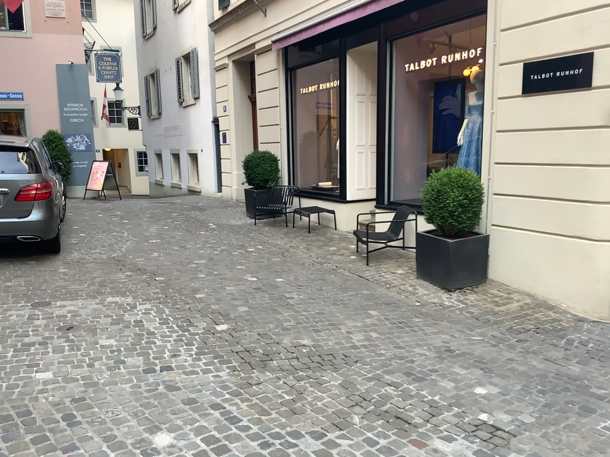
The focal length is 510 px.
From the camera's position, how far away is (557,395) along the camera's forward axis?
3527 mm

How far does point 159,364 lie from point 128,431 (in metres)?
0.90

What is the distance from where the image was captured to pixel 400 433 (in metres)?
2.85

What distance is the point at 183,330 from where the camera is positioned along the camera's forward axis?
4.27 metres

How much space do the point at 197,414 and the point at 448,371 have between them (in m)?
1.92

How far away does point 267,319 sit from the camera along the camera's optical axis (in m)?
4.73

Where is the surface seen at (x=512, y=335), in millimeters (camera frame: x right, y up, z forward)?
(2010, -1012, 4816)

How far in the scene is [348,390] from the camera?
11.0ft

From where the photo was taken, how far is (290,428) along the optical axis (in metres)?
2.80

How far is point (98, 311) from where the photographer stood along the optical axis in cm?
462

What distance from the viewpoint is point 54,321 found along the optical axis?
4305 mm

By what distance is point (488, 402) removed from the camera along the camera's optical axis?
3.33 m

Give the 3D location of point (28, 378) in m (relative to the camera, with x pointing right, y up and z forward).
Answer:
(-1.70, -0.94, 3.19)

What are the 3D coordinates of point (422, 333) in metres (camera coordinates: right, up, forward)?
(1.12, -0.96, 4.66)
